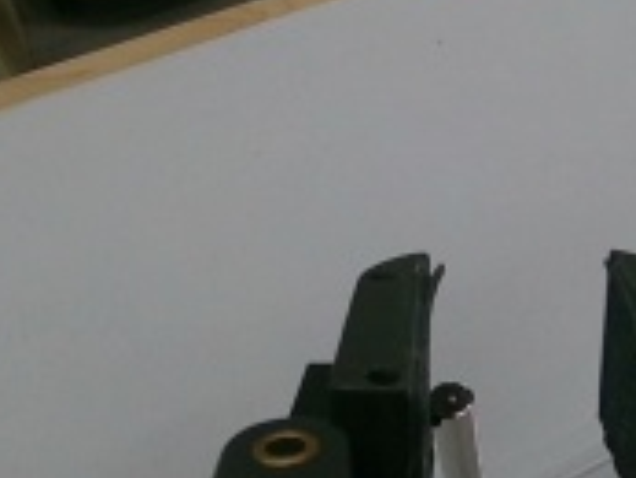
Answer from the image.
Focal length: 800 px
(1) Which is farther from the spot the photo was taken from, the spot at <137, 439> or the spot at <439, 229>? Return JSON.
Solution: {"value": "spot at <439, 229>"}
(2) Estimate how far from the lens the spot at <597, 86> is. (Unit: centimetres) Return JSON.
Solution: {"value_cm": 26.2}
(3) what is the distance from camera to the spot at <163, 56> minus the distance to the spot at <314, 159>
(Unit: centimetres) Return JSON.
Solution: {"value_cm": 6.8}
